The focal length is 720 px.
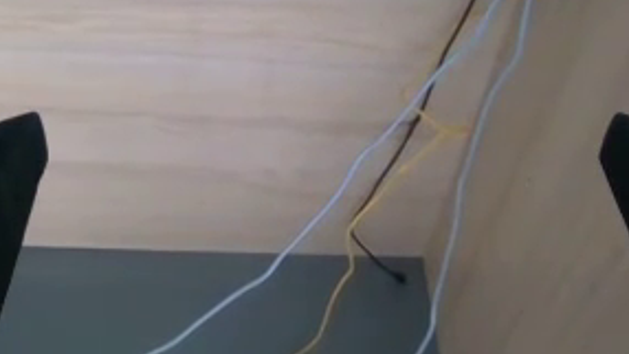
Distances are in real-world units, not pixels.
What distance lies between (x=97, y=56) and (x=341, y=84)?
331mm

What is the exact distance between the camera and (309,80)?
39.65 inches

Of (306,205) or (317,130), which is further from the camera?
(306,205)

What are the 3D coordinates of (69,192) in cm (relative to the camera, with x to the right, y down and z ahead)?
(-38.6, 2.6, 113.8)

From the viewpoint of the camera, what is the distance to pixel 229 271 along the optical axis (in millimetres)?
1233

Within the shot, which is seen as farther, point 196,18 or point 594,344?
point 196,18

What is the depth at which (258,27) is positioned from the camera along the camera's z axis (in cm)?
94.1

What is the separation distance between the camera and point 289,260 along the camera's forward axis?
1257 millimetres

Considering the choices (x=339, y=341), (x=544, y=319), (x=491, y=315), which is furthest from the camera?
(x=339, y=341)

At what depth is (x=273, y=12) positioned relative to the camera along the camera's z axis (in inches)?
36.44

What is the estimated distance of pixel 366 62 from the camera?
0.990 meters

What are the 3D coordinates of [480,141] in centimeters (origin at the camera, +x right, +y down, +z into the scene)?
(23.1, -4.7, 103.9)

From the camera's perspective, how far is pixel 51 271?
1.196 m

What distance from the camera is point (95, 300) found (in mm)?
1175

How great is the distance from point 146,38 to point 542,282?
570 millimetres

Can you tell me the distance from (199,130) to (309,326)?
369mm

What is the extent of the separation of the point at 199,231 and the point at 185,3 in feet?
1.471

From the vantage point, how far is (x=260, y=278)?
1.225m

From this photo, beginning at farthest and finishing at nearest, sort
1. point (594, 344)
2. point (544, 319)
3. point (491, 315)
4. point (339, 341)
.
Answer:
1. point (339, 341)
2. point (491, 315)
3. point (544, 319)
4. point (594, 344)

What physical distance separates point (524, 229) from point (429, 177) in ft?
0.884

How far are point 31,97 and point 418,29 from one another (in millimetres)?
537

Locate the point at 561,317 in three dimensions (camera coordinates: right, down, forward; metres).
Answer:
(0.264, 0.152, 0.804)
